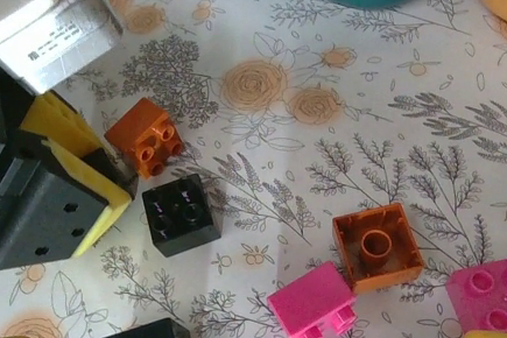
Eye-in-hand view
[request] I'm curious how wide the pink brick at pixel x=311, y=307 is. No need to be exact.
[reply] 3 centimeters
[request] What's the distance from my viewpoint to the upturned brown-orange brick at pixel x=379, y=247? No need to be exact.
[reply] 21 centimeters
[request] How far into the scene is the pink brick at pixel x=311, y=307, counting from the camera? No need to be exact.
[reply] 18 centimeters
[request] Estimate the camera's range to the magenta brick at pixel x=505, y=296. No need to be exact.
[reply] 18 centimeters
